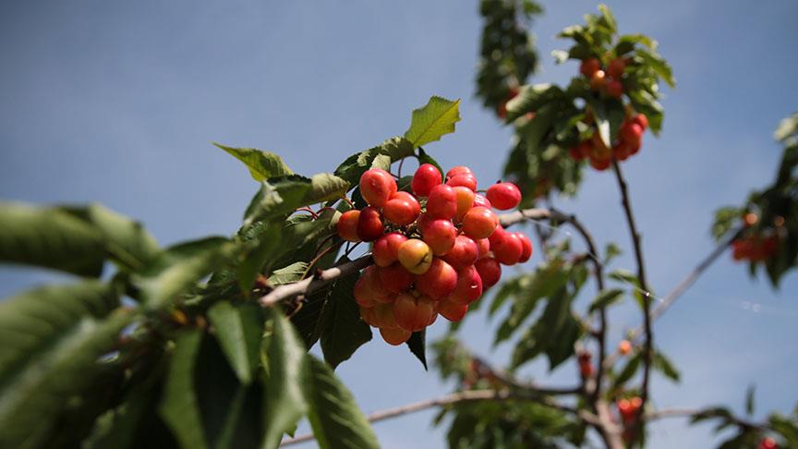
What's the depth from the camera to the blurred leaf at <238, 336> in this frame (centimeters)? 36.6 cm
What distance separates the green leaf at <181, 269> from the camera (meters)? 0.362 m
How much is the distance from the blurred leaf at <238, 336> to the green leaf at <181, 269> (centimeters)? 4.7 cm
